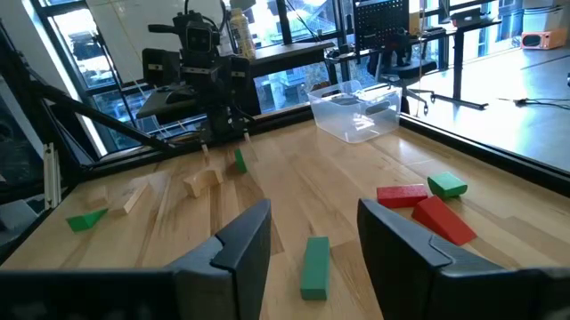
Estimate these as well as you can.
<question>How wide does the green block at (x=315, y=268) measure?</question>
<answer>Best guess: 2.5 centimetres.</answer>
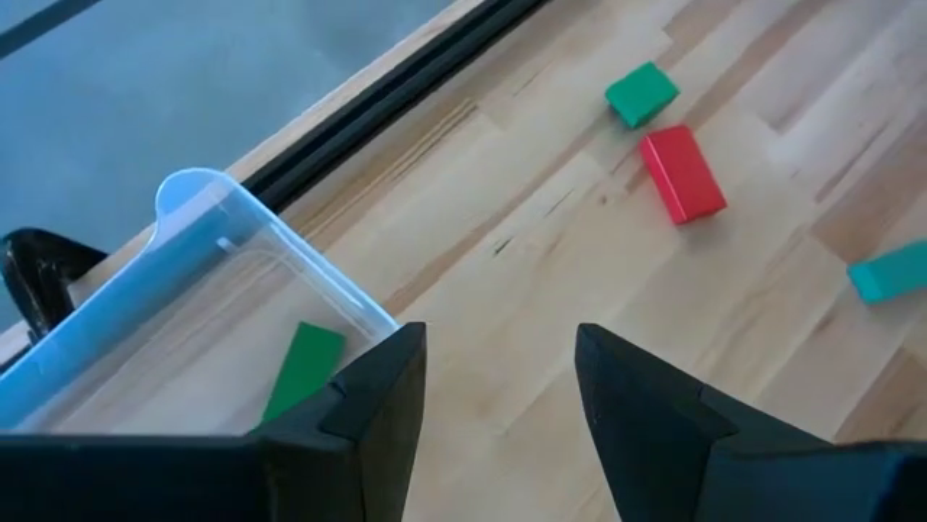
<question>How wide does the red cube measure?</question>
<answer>Best guess: 3.3 centimetres.</answer>
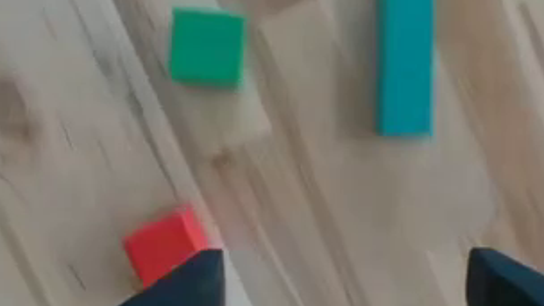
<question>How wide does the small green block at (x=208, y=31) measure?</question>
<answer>Best guess: 3.0 centimetres.</answer>
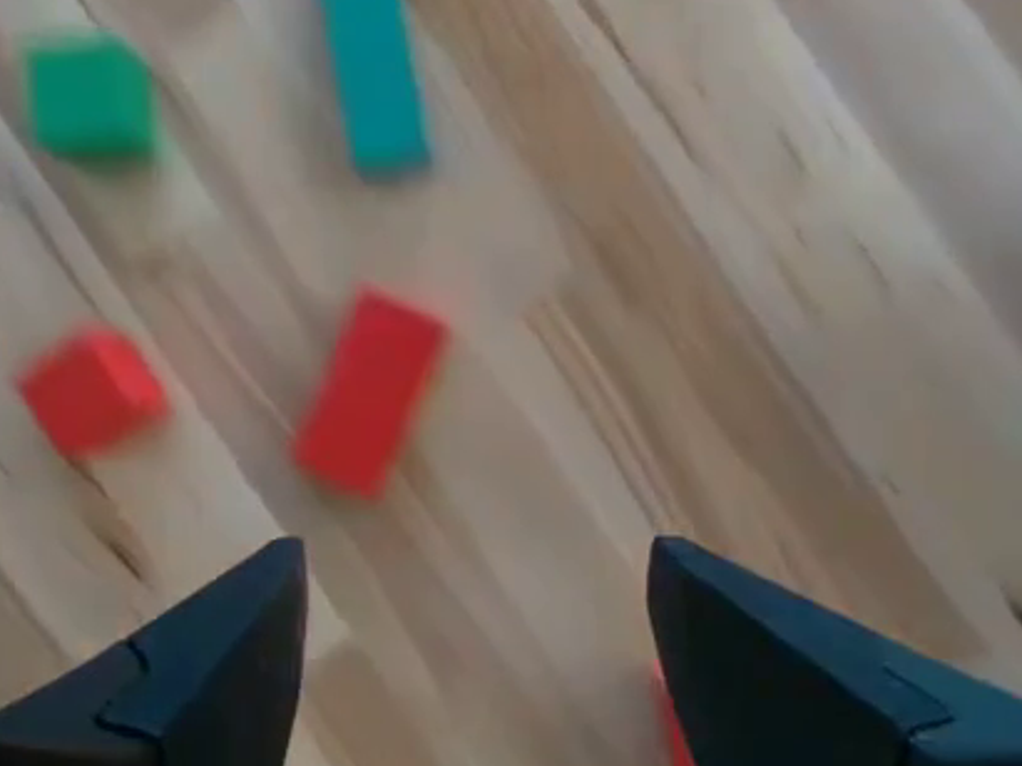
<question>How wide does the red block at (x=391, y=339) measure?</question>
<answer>Best guess: 3.0 centimetres.</answer>
